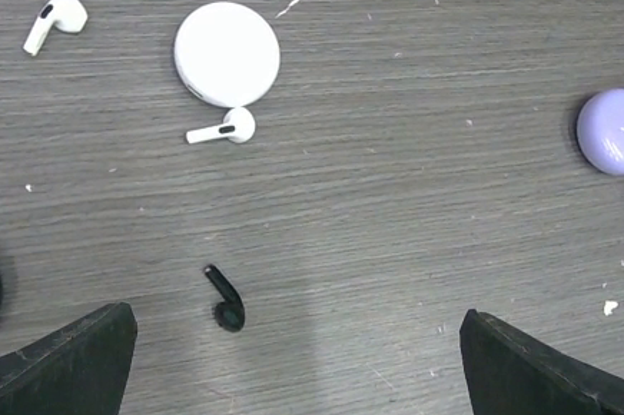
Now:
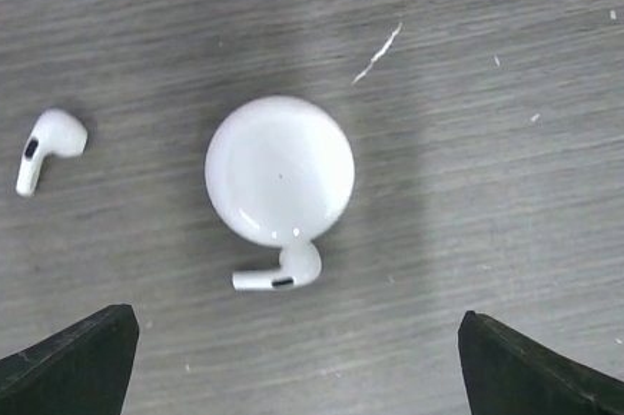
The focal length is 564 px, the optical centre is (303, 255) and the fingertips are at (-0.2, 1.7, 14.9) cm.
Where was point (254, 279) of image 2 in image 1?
[203, 131]
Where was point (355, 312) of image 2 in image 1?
[278, 175]
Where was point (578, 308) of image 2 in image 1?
[441, 189]
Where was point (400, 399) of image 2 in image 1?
[314, 251]
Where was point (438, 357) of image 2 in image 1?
[343, 217]
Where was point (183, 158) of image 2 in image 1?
[155, 48]
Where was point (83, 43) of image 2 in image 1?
out of view
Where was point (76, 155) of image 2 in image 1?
[75, 32]
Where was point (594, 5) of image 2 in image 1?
out of view
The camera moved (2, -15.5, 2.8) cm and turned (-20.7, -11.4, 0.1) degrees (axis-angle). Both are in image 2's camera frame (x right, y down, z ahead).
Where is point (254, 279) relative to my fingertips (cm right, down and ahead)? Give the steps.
Same point in image 1: (203, 131)
Lens distortion: small
Corrected for the turn = (203, 131) rotated by (20.7, 11.4, -0.1) degrees = (310, -109)
Disparity in y = -109 - 279 = -388 px
Pixels from centre = -109 - 255 = -364 px
Depth = (focal length * move down - pixels from centre * move ahead) / disparity = (564 * (-15.5) - (-364) * 2.8) / (-388) = (-8742 - (-1019.2)) / (-388) = -7722.8 / (-388) = 19.9 cm
Right of the camera = (x - centre x) * depth / focal length = (254 - 303) * 19.9 / 564 = -1.7 cm
Down from the camera = (y - centre y) * depth / focal length = (279 - 255) * 19.9 / 564 = 0.8 cm
From the fingertips = (right, down, depth) - fingertips = (-1.7, 0.8, 19.9) - (-0.2, 1.7, 14.9) = (-1.5, -0.9, 5.0) cm
Between the fingers? no
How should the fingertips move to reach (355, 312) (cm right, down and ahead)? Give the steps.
Same point in image 1: (278, 175)
Lens distortion: small
Corrected for the turn = (278, 175) rotated by (20.7, 11.4, -0.1) degrees = (396, -58)
Disparity in y = -58 - 312 = -370 px
Pixels from centre = -58 - 255 = -313 px
Depth = (focal length * move down - pixels from centre * move ahead) / disparity = (564 * (-15.5) - (-313) * 2.8) / (-370) = (-8742 - (-876.4)) / (-370) = -7865.6 / (-370) = 21.3 cm
Right of the camera = (x - centre x) * depth / focal length = (355 - 303) * 21.3 / 564 = 2.0 cm
Down from the camera = (y - centre y) * depth / focal length = (312 - 255) * 21.3 / 564 = 2.2 cm
From the fingertips = (right, down, depth) - fingertips = (2.0, 2.2, 21.3) - (-0.2, 1.7, 14.9) = (2.2, 0.5, 6.4) cm
Between the fingers? no
